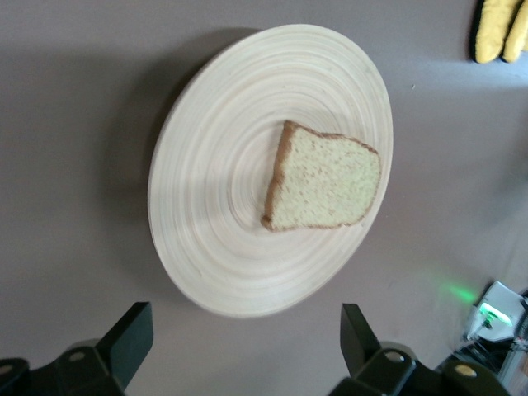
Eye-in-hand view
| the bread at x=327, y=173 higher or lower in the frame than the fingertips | higher |
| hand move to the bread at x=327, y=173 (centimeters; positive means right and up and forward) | (7.8, 7.6, 20.6) |
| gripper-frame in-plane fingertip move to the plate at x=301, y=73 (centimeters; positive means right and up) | (4.4, 17.2) |
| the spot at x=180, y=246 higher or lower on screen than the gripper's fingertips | higher |
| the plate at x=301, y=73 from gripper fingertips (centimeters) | 23.9 |
